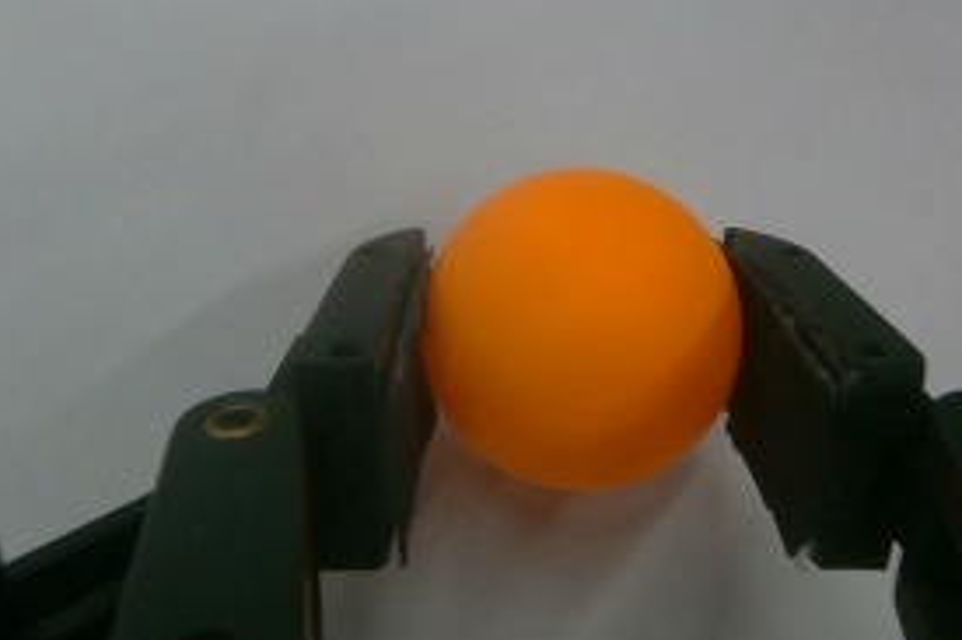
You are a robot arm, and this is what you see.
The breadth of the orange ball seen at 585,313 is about 0.035 m.
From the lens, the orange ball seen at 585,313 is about 0.074 m away.
